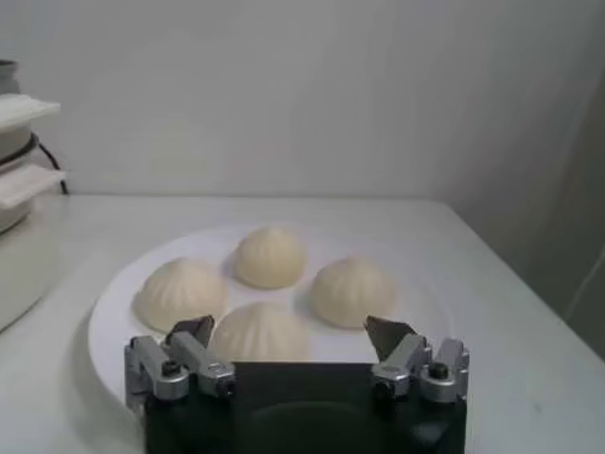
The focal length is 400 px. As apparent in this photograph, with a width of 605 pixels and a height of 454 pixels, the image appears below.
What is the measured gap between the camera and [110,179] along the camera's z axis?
24.06 inches

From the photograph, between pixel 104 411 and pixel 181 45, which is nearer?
pixel 104 411

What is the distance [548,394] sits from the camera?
13.63 inches

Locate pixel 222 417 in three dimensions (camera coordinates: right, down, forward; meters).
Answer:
(-0.027, 0.063, 0.130)

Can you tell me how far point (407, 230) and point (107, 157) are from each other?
18.23 inches

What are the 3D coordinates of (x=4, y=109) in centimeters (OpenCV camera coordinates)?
(-23.2, -9.2, 29.5)

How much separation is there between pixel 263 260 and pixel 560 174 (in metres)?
0.510

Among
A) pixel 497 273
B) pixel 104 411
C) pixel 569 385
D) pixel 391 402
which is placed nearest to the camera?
pixel 391 402

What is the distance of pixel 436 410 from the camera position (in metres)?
0.144

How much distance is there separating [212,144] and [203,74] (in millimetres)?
99

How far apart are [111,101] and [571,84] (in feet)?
2.136

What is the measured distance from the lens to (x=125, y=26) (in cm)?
52.8

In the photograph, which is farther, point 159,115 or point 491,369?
point 159,115

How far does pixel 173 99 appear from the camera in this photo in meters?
0.567

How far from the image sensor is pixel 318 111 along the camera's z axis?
586 mm

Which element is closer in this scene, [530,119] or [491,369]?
[491,369]

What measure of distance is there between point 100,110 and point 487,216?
2.036ft

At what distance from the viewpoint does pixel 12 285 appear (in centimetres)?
34.8

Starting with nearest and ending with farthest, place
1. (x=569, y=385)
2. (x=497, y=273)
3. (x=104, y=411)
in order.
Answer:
(x=104, y=411) < (x=569, y=385) < (x=497, y=273)

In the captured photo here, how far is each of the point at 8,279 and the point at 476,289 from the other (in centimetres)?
48.3

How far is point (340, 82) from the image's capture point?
0.570 metres

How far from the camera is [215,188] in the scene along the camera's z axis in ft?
2.055

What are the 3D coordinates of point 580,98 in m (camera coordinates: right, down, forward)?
(0.392, -0.182, 0.599)
